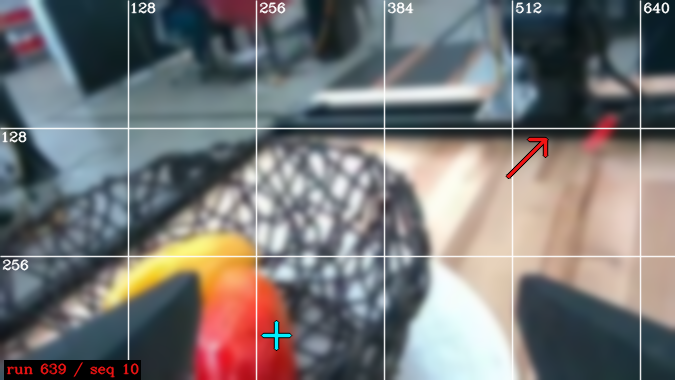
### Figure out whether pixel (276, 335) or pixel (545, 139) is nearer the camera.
pixel (276, 335)

